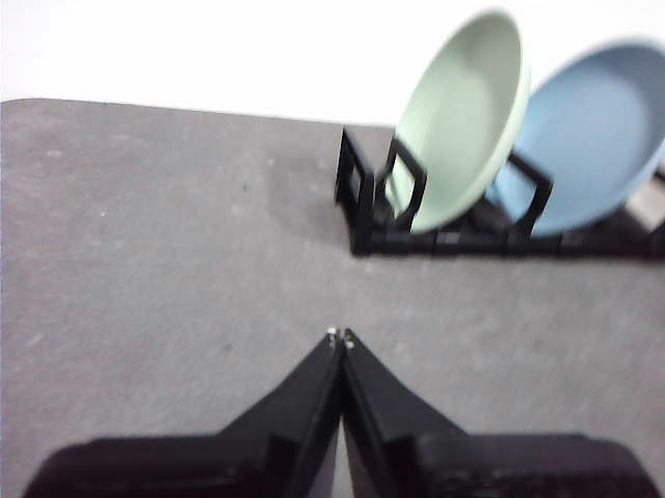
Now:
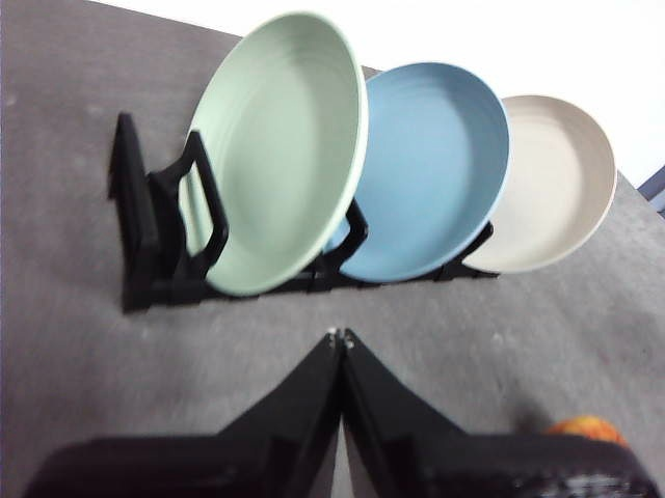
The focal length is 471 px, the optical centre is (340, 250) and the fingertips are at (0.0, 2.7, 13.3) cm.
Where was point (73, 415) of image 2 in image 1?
[321, 301]
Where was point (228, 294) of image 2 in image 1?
[429, 245]
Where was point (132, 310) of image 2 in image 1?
[357, 255]
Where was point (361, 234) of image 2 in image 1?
[545, 192]
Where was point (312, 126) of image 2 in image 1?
[488, 101]
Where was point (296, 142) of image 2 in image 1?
[476, 118]
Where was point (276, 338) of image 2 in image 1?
[477, 281]
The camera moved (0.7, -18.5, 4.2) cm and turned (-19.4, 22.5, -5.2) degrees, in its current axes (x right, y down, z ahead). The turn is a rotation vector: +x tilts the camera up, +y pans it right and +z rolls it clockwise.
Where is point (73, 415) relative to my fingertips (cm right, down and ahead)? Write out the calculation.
Same point in image 1: (321, 301)
Lens distortion: small
Without the rotation = (321, 301) rotated by (19.4, -22.5, 5.2) degrees = (120, 123)
Disparity in y = 123 - 415 = -292 px
Pixels from centre = 123 - 250 = -127 px
Depth = (focal length * move down - pixels from centre * move ahead) / disparity = (471 * (-18.5) - (-127) * 4.2) / (-292) = (-8713.5 - (-533.4)) / (-292) = -8180.1 / (-292) = 28.0 cm
Right of the camera = (x - centre x) * depth / focal length = (73 - 340) * 28.0 / 471 = -15.9 cm
Down from the camera = (y - centre y) * depth / focal length = (415 - 250) * 28.0 / 471 = 9.8 cm
From the fingertips = (right, down, depth) - fingertips = (-15.9, 9.8, 28.0) - (0.0, 2.7, 13.3) = (-15.9, 7.1, 14.7) cm
Between the fingers? no
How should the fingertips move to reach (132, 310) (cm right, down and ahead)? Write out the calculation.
Same point in image 1: (357, 255)
Lens distortion: small
Without the rotation = (357, 255) rotated by (19.4, -22.5, 5.2) degrees = (166, 75)
Disparity in y = 75 - 310 = -235 px
Pixels from centre = 75 - 250 = -175 px
Depth = (focal length * move down - pixels from centre * move ahead) / disparity = (471 * (-18.5) - (-175) * 4.2) / (-235) = (-8713.5 - (-735)) / (-235) = -7978.5 / (-235) = 34.0 cm
Right of the camera = (x - centre x) * depth / focal length = (132 - 340) * 34.0 / 471 = -15.0 cm
Down from the camera = (y - centre y) * depth / focal length = (310 - 250) * 34.0 / 471 = 4.3 cm
From the fingertips = (right, down, depth) - fingertips = (-15.0, 4.3, 34.0) - (0.0, 2.7, 13.3) = (-15.0, 1.6, 20.7) cm
Between the fingers? no
